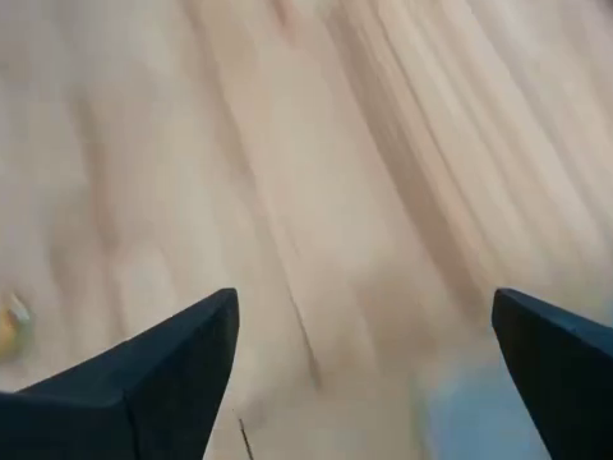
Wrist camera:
depth of the spot at pixel 608,18 Answer: 0.366 m
Tell me the depth offset from the spot at pixel 391,359 to the spot at pixel 240,337. Answer: 0.056 m
whether the spot at pixel 581,211 is farther from the viewer than the spot at pixel 67,37 Answer: No
How far away from the viewer does the spot at pixel 393,289 sit? Answer: 0.321 m
I'd like the distance from the camera to the spot at pixel 478,317. Answer: 0.290 m
